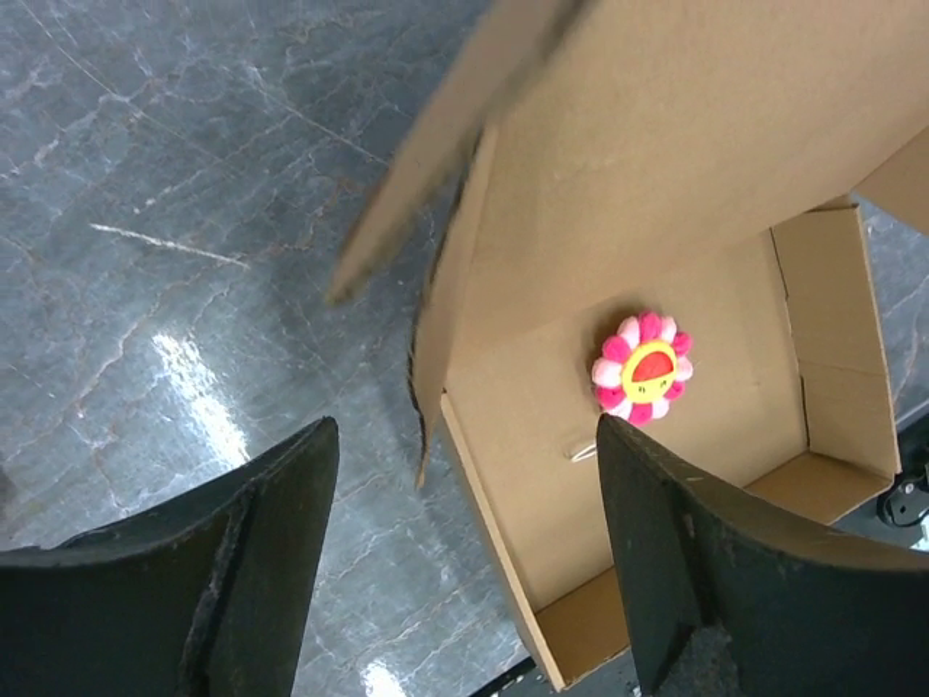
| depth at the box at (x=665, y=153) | 160 millimetres |
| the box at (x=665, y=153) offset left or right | right: 56 millimetres |
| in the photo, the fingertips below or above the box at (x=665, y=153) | below |
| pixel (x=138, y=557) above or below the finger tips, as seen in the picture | below |
